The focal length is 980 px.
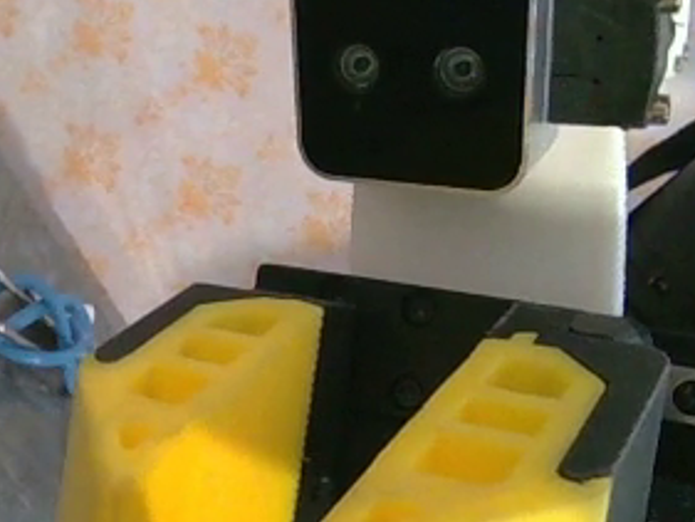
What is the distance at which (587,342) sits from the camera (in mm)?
152

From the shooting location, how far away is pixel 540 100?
16.9cm

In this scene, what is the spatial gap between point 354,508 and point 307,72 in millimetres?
93

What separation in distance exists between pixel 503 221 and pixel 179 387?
2.80 inches

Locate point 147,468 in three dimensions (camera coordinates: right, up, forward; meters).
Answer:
(-0.024, -0.025, 0.113)

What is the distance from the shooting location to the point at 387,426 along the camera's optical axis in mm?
178

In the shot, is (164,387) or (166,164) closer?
(164,387)

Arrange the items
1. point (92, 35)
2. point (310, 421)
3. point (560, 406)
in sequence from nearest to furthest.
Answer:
point (560, 406)
point (310, 421)
point (92, 35)

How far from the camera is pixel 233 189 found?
0.705 m

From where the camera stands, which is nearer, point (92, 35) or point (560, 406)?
point (560, 406)

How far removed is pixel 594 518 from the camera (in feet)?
0.363

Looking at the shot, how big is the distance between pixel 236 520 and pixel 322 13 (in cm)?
8.8

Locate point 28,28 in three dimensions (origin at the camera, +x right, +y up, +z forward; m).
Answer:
(-0.238, 0.175, 0.704)

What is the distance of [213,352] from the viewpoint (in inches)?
5.80

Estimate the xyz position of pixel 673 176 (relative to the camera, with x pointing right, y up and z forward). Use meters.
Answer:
(0.077, 0.020, 0.251)

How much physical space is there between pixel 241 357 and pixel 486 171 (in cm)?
5.7

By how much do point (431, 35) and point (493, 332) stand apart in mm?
51

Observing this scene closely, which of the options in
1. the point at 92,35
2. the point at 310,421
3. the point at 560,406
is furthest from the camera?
the point at 92,35

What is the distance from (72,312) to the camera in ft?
1.795

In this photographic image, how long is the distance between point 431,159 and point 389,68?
0.057 ft

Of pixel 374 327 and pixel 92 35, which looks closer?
pixel 374 327

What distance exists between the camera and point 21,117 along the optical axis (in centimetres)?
71.4

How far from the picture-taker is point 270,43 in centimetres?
68.9
